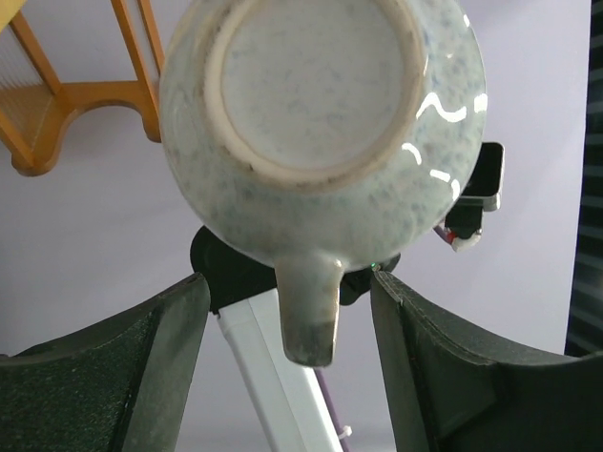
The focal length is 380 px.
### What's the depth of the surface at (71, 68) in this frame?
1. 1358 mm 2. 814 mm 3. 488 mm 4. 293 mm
3

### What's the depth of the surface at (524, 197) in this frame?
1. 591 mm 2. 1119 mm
1

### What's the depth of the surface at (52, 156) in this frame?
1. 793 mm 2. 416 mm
2

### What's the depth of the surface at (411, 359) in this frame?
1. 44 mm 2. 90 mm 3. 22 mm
2

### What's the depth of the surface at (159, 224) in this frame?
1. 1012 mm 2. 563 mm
2

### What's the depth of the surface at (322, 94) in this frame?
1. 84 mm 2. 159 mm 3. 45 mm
1

